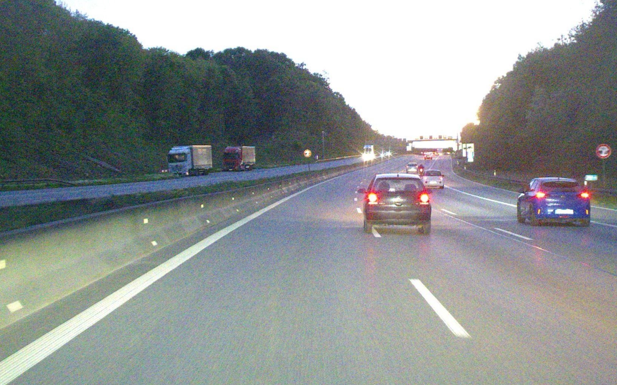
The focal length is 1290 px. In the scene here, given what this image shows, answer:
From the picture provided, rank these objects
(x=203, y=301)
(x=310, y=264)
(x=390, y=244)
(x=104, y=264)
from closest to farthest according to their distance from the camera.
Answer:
(x=203, y=301)
(x=104, y=264)
(x=310, y=264)
(x=390, y=244)

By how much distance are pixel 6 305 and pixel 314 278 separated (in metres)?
6.83

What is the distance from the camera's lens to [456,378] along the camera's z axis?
965 cm

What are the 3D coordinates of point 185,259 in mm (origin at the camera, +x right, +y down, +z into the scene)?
(-2039, 1100, 21428)

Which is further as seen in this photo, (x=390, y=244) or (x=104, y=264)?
(x=390, y=244)

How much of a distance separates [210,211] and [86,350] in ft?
71.9

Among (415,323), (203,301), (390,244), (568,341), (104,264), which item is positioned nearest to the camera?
(568,341)

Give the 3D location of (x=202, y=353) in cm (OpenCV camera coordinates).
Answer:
(-89, 134, 1078)

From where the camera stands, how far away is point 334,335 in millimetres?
12069

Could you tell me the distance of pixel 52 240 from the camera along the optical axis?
47.7 feet

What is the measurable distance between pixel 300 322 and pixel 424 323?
1264 millimetres

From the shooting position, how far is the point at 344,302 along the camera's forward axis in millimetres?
15089

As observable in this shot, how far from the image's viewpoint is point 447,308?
1444cm

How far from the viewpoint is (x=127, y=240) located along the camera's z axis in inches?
778

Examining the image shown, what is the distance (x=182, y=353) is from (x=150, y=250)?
1066 centimetres

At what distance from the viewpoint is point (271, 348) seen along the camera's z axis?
1091cm

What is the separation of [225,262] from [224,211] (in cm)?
1558

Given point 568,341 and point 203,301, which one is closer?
point 568,341

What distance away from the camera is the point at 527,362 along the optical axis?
34.9 ft

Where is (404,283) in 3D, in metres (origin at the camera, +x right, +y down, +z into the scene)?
(1.31, 1.24, 17.57)

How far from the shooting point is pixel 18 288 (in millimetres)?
12838

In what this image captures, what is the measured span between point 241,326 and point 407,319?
1884mm

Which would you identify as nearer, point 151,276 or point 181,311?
point 181,311
